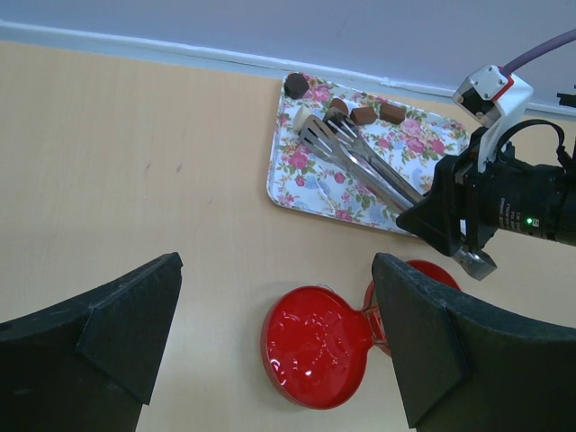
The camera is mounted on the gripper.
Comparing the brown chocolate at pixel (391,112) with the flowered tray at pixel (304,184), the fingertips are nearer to the flowered tray.
